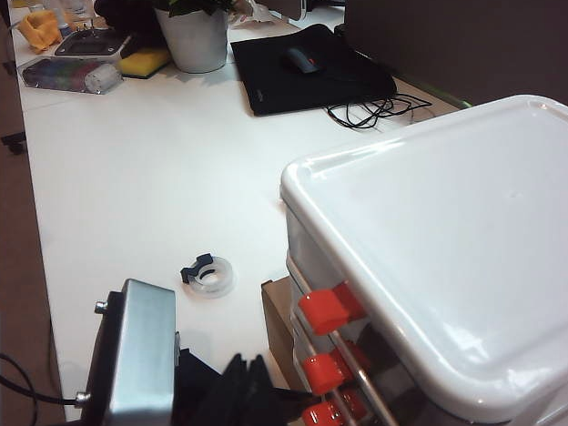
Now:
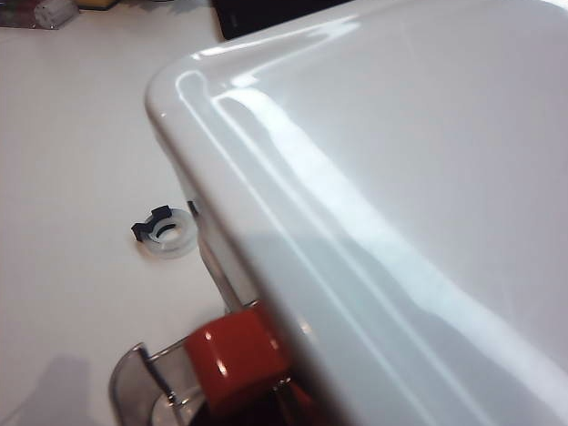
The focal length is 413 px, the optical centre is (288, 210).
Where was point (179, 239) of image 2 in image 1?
[219, 283]
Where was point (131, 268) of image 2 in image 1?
[179, 305]
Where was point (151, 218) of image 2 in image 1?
[196, 264]
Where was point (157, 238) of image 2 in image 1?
[200, 280]
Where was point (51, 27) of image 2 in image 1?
[98, 92]
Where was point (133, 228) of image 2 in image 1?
[181, 271]
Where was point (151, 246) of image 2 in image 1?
[195, 287]
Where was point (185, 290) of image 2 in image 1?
[225, 325]
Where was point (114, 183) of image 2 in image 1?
[161, 232]
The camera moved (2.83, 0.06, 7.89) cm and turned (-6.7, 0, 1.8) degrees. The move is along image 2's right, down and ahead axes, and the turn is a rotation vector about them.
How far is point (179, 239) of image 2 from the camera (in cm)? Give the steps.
Match in image 1: (219, 283)
Lens distortion: small
With the camera's turn undone = (219, 283) rotated by (6.7, 0, -1.8) degrees = (222, 236)
Parallax in x = 222 - 179 = 43 px
Pixels from centre = 222 - 288 = -66 px
Depth = (focal length * move right - pixels from centre * move ahead) / parallax = (413 * 2.83 - (-66) * 7.89) / 43 = (1168.79 - (-520.74)) / 43 = 1689.53 / 43 = 39.3 cm
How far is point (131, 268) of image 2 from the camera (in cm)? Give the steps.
Match in image 1: (179, 305)
Lens distortion: small
With the camera's turn undone = (179, 305) rotated by (6.7, 0, -1.8) degrees = (183, 259)
Parallax in x = 183 - 131 = 52 px
Pixels from centre = 183 - 288 = -105 px
Depth = (focal length * move right - pixels from centre * move ahead) / parallax = (413 * 2.83 - (-105) * 7.89) / 52 = (1168.79 - (-828.45)) / 52 = 1997.24 / 52 = 38.4 cm
